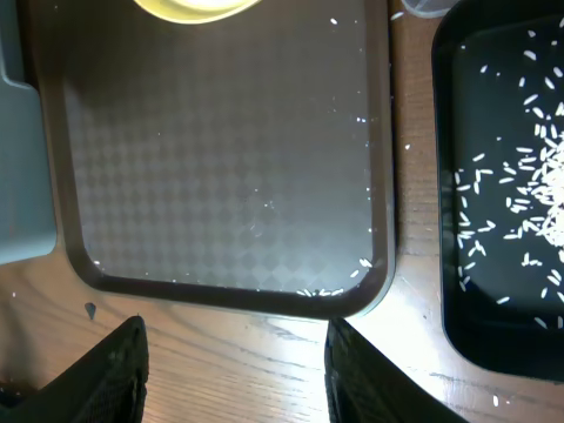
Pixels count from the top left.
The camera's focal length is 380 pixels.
Question: In which lateral direction, left or right, does the black tray located at (217, 119) sit relative to the gripper?
[A] left [B] right
Answer: [A] left

Question: In this camera frame, is the black tray located at (217, 119) above or below where the gripper is pointing, i.e. should it move up or down?
[A] down [B] up
Answer: [B] up

Question: With 10 cm more along my pointing direction, would I still be short of the black tray located at (217, 119)?
[A] Yes [B] No
Answer: [A] Yes

